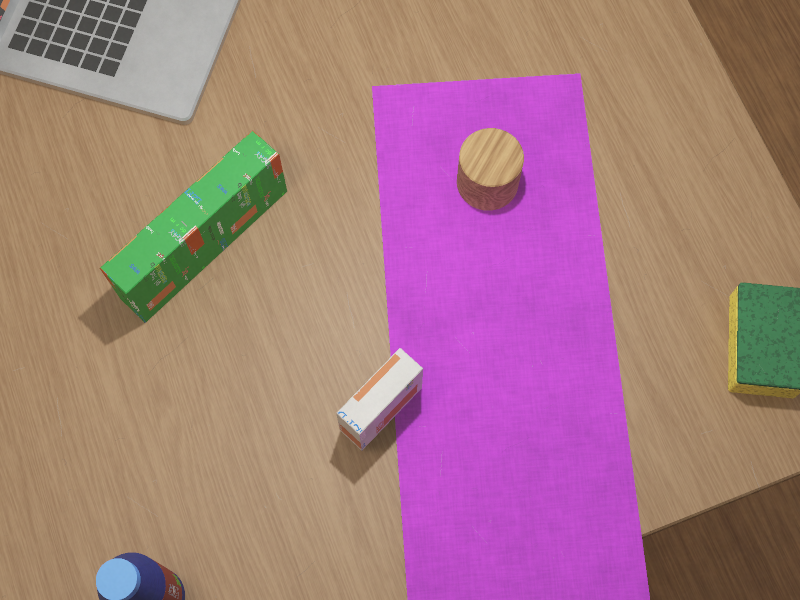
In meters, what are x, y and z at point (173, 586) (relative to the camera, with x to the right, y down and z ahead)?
(-0.182, 0.230, 0.967)

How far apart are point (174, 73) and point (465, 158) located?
303 mm

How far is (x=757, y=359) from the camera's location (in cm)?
104.8

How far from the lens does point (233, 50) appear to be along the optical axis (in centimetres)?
118.8

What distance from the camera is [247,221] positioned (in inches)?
43.84

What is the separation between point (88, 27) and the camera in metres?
1.181

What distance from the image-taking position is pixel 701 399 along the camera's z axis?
3.522ft

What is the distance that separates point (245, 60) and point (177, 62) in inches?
2.60

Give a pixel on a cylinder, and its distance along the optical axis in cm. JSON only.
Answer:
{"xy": [489, 168], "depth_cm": 108.3}

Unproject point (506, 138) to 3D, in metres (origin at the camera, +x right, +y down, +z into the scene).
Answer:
(0.097, -0.147, 1.092)

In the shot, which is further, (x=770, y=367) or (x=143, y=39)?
(x=143, y=39)

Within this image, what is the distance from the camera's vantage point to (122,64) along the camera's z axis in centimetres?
116.9

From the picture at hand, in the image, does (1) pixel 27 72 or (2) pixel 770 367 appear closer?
(2) pixel 770 367

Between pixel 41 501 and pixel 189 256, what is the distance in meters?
0.248

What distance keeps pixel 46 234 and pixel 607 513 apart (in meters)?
0.572

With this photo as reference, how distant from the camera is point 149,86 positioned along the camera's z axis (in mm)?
1161

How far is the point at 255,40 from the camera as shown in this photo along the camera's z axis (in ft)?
3.908
